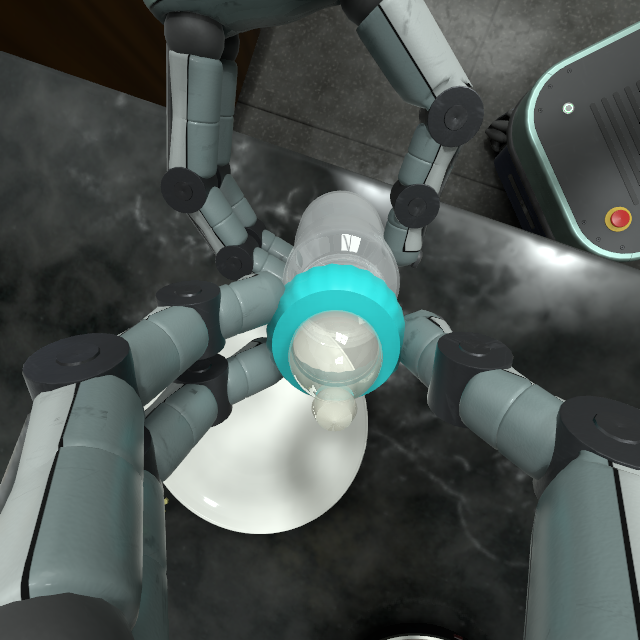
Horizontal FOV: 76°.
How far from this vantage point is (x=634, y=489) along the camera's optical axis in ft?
0.204

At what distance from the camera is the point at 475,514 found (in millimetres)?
343

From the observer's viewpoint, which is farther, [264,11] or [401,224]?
[401,224]

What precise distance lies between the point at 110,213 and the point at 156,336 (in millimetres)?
339

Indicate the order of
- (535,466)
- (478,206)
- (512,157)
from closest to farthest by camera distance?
(535,466) → (512,157) → (478,206)

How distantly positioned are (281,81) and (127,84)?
557 mm

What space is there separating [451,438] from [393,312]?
0.267m

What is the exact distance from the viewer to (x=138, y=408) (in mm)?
72

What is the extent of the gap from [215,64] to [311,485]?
314mm

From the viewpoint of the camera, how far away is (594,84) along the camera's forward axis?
2.558 feet

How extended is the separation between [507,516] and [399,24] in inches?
14.14

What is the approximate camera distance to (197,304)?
0.098m

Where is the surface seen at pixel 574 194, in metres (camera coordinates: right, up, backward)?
(0.501, 0.247, -0.796)

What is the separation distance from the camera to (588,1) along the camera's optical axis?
0.995 metres

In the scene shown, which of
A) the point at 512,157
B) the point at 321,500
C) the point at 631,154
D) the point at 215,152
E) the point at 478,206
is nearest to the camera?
the point at 215,152

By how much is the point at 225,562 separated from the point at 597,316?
15.24 inches

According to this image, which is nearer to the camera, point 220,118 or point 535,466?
point 535,466

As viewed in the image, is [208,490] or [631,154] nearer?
[208,490]

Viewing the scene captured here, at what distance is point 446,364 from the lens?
0.325 ft

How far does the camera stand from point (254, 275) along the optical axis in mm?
116

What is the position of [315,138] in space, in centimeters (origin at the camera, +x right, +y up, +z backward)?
(-1.2, 49.3, -110.0)

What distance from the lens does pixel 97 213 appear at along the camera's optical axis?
371 millimetres

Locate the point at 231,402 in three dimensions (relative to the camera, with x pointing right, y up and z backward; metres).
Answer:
(-0.026, -0.024, -0.119)
